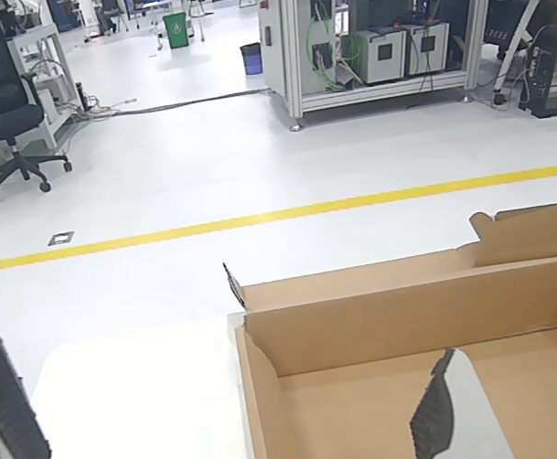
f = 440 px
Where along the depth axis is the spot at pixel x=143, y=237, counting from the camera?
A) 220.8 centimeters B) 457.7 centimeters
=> A
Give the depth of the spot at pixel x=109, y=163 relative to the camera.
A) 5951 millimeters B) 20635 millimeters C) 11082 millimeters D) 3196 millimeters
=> D
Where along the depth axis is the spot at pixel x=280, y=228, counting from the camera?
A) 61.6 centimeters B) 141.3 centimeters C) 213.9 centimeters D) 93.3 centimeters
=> C
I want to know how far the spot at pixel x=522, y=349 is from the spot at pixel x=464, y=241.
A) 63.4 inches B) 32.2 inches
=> A
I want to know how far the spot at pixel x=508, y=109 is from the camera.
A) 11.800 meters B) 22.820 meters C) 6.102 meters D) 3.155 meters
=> D
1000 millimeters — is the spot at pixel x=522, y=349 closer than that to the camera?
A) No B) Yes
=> B
